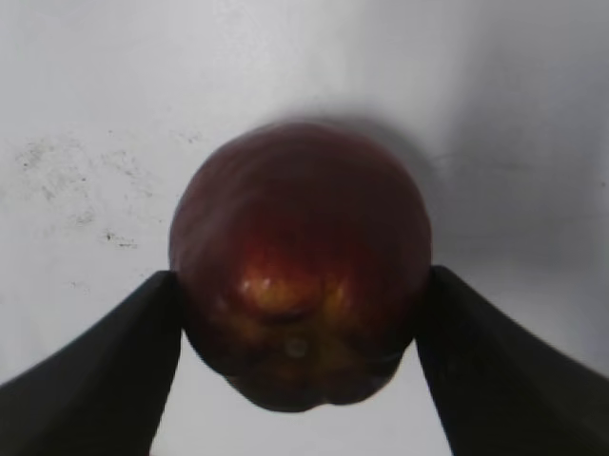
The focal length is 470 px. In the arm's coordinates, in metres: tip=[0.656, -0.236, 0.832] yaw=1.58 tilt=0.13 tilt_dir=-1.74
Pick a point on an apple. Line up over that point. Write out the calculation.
Apple: pixel (300, 257)
Going straight down, the gripper lands at: (302, 308)
Error right in the picture ≈ 0.001 m
Error up in the picture ≈ 0.024 m
Picture right, in the arm's axes = (cos(yaw), sin(yaw)) = (cos(1.58), sin(1.58)) = (-0.009, 1.000)
Picture up, in the arm's axes = (-sin(yaw), cos(yaw)) = (-1.000, -0.009)
Move = error right × picture right + error up × picture up = 0.001 × (-0.009, 1.000) + 0.024 × (-1.000, -0.009) = (-0.024, 0.001) m
New position = tip + move = (0.656, -0.236) + (-0.024, 0.001) = (0.632, -0.235) m
Distance to move = √((-0.024)² + 0.001²) = 0.024 m
Lined up before moving (within 0.02 m)? 0.024 ≥ 0.02, so no
